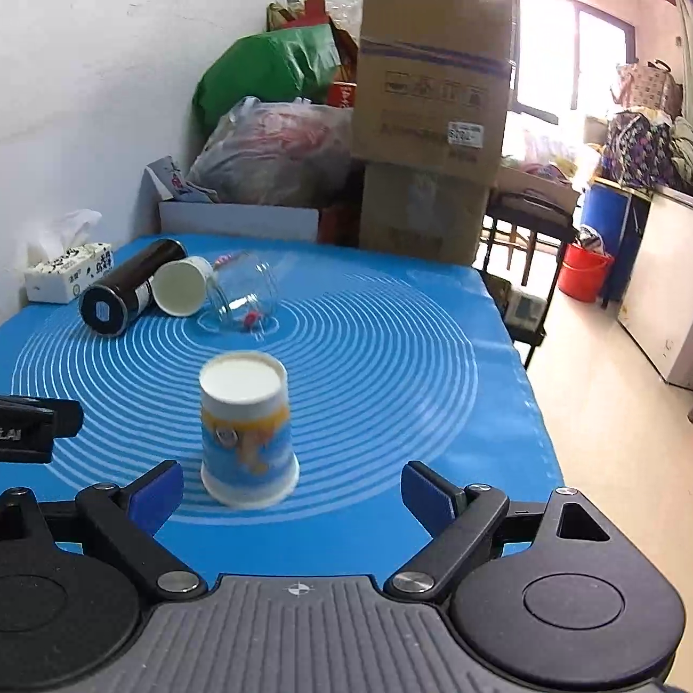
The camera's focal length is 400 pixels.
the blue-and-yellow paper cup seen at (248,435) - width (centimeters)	5.4
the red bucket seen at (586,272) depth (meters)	1.789
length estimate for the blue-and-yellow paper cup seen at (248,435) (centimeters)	10.4
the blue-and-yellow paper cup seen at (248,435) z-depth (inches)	8.9
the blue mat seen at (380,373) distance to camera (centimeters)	39.0
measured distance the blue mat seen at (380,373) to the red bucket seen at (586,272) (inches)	85.3
